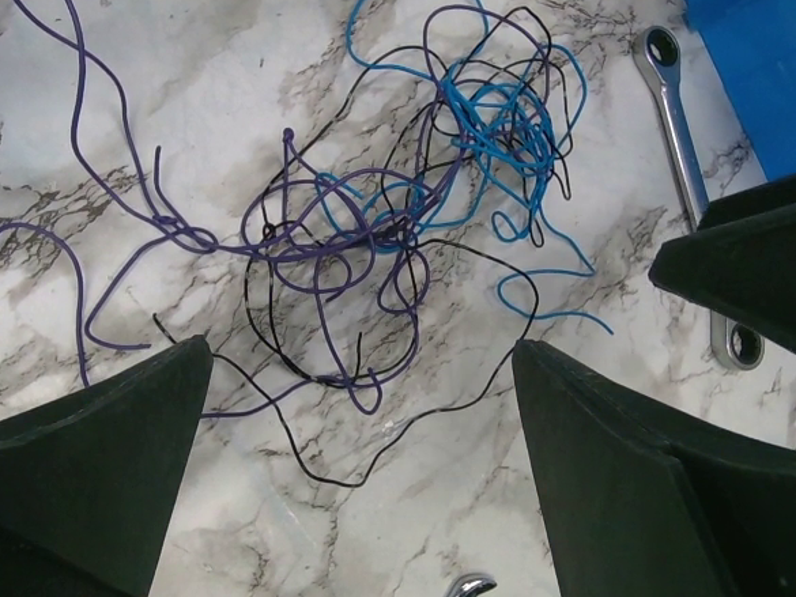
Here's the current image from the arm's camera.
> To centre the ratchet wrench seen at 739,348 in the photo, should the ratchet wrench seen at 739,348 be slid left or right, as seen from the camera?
left
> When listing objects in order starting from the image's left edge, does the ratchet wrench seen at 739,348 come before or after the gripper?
after
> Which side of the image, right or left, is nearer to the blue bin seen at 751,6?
right
